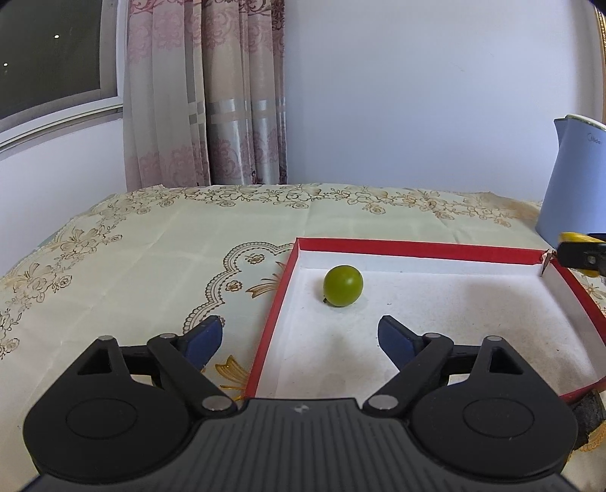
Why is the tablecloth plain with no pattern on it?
The tablecloth isn't plain; it has a floral pattern on it.
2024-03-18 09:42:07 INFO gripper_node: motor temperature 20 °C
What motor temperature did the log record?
The log recorded a motor temperature of 20 °C.
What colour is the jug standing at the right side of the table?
The jug is light blue.
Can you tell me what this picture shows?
A black gripper reaches over a table with a patterned cloth, where a round green fruit sits in a shallow white tray with a red rim, with a blue jug to the right and curtains by a window behind.
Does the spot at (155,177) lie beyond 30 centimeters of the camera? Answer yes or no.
Yes
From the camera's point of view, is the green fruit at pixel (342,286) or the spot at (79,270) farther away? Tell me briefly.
The spot at (79,270) lies farther out.
